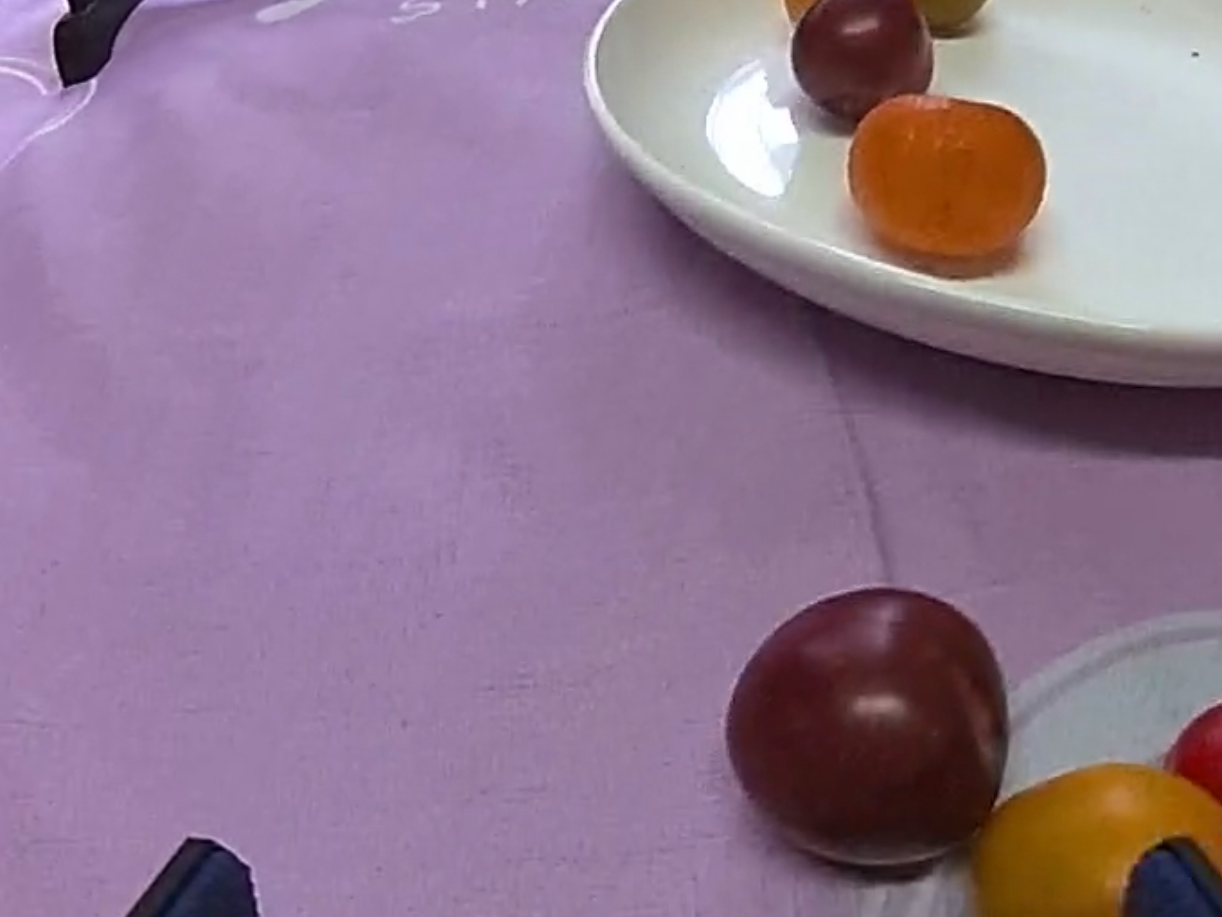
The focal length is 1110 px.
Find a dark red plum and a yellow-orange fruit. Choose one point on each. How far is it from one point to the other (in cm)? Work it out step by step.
Dark red plum: pixel (868, 723), depth ≈ 14.5 cm
Yellow-orange fruit: pixel (1091, 894), depth ≈ 12.9 cm
Gap across the image ≈ 3.4 cm
Depth gap = 14.5 - 12.9 = 1.6 cm
Straight-line distance = sqrt(gap across the image^2 + depth gap^2) = sqrt(3.4^2 + 1.6^2) = 3.8 cm
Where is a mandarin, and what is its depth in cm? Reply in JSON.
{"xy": [946, 177], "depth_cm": 22.2}
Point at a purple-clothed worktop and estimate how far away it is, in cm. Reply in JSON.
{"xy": [202, 484], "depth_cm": 22.6}
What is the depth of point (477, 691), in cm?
19.0
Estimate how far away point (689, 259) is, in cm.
26.1
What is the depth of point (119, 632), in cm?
20.2
